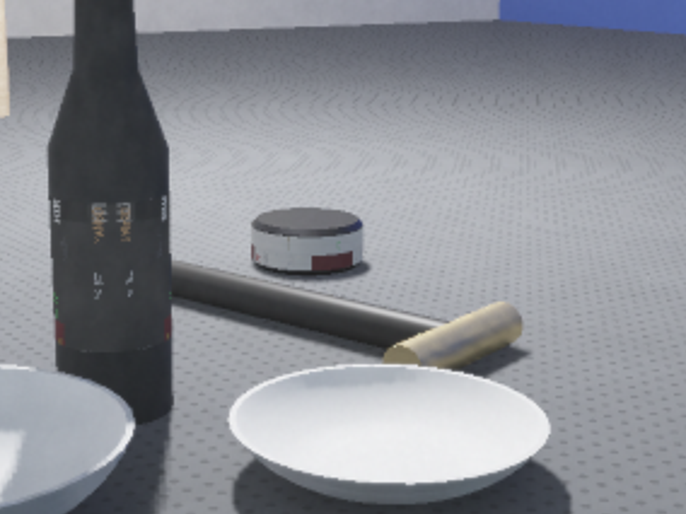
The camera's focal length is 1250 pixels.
Operator: Tell me: the bottle seen at (x=109, y=203) or point (x=274, y=351), which is nearer the camera? Reply in plain English.
Robot: The bottle seen at (x=109, y=203) sits closer.
Operator: How far is the can seen at (x=307, y=242) from me, looking through this camera? No need to be exact. Reply in plain English.
Robot: Approximately 91 centimeters.
Operator: hey which is further back, point (x=544, y=377) or point (x=126, y=339)
Reply in plain English.
Robot: Farther: point (x=544, y=377)
Operator: Which one is deeper in the image, point (x=83, y=389) or point (x=336, y=66)? Reply in plain English.
Robot: It's point (x=336, y=66).
Operator: Between the bottle seen at (x=109, y=203) and the can seen at (x=307, y=242), what's the distance? No need to be exact. Reply in plain English.
Robot: About 32 centimeters, straight-line.
Operator: How far is point (x=544, y=377) to point (x=336, y=66)? No need to be exact. Reply in plain English.
Robot: Somewhere around 182 centimeters.
Operator: At what distance from the camera does point (x=158, y=242) appear? No need to be exact. Reply in plain English.
Robot: Its depth is about 62 centimeters.
